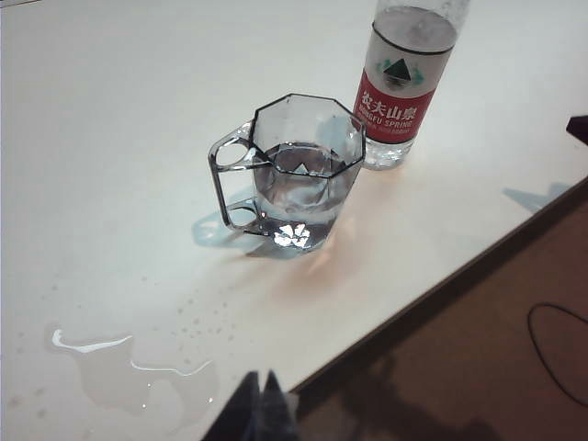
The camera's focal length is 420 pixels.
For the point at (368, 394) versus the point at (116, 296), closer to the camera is the point at (116, 296).
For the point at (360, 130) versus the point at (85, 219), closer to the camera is the point at (360, 130).
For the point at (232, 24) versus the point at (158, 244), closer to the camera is the point at (158, 244).
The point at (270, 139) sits 12 in from the camera.
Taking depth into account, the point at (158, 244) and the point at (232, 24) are 13 in apart.
